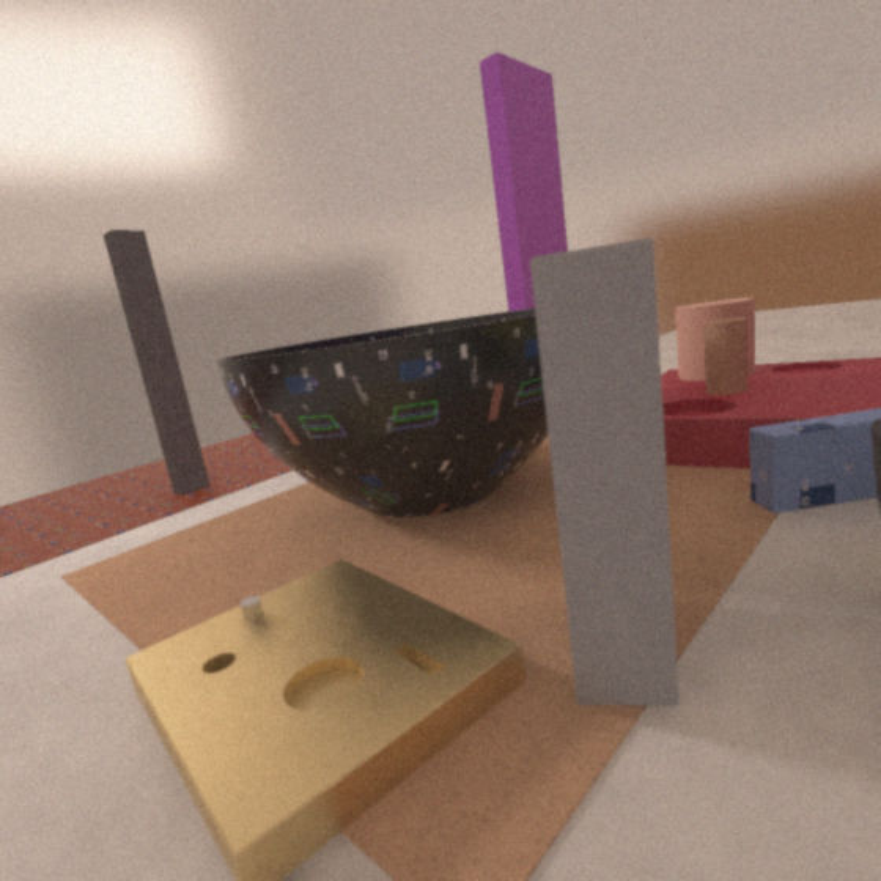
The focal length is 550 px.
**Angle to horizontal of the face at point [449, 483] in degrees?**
46°

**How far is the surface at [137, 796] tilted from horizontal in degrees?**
0°

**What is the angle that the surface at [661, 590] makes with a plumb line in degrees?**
0°

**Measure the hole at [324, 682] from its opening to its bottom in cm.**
0.4 centimeters

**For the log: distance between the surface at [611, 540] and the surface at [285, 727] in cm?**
9.4 centimeters

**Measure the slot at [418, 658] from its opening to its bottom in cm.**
0.5 centimeters

